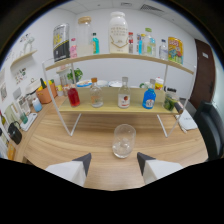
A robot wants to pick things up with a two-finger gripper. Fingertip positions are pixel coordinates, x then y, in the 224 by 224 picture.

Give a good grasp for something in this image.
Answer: [[111, 135], [138, 139]]

